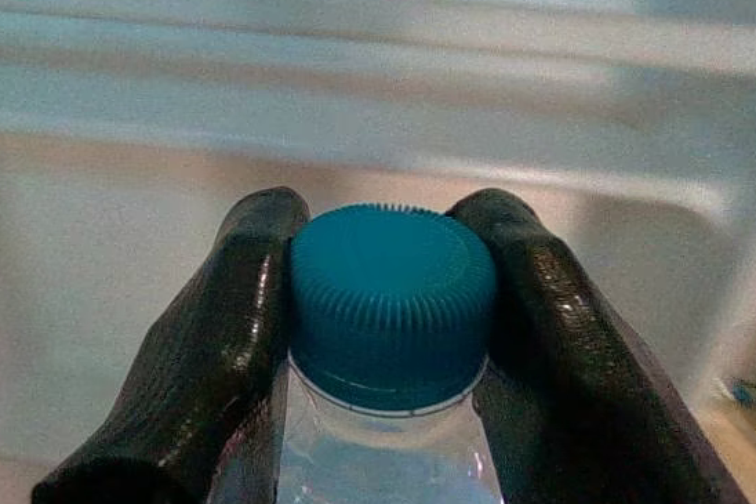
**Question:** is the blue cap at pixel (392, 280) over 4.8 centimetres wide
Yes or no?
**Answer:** no

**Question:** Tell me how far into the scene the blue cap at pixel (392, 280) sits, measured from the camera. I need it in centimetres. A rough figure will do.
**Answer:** 7 centimetres

